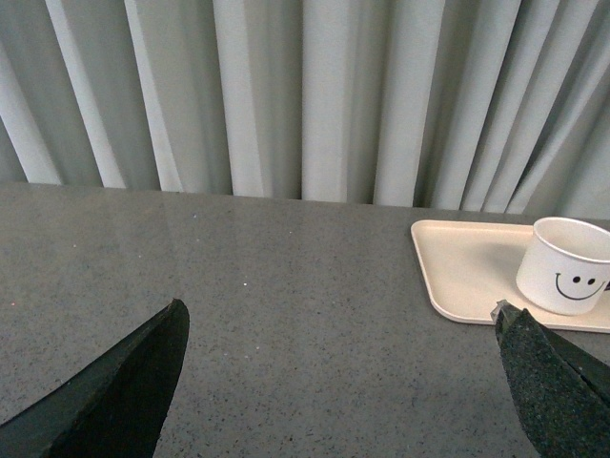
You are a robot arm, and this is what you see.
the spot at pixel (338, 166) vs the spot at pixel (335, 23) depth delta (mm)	132
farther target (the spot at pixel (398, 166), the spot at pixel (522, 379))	spot at pixel (398, 166)
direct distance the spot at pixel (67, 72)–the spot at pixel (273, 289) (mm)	510
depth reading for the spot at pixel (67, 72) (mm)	623
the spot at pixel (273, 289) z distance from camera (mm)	472
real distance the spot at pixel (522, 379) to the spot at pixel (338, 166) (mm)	585
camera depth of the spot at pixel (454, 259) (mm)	533
